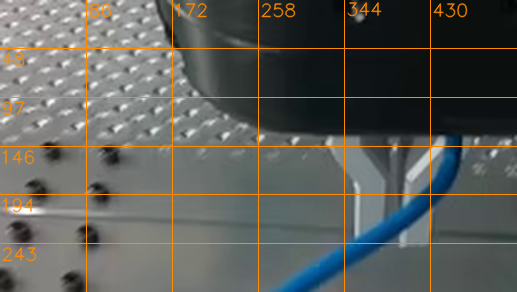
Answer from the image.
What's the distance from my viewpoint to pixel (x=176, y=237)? I'd estimate 14.7 in.
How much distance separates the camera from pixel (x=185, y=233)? Somewhere near 14.8 in.
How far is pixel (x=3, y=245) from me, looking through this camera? 14.3 in.
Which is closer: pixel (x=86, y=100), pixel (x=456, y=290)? Should be pixel (x=456, y=290).
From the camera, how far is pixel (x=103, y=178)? Around 15.9 in.
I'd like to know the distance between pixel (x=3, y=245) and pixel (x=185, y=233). Around 3.2 in, point to point.
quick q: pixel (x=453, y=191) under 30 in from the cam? yes
